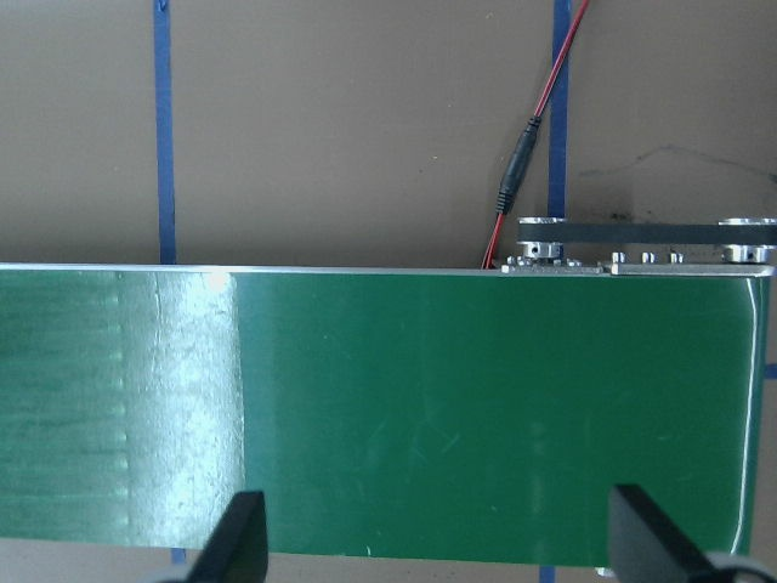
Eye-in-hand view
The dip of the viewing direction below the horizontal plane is 83°.
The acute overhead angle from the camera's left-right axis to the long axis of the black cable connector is 70°.
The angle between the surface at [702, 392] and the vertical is 89°.
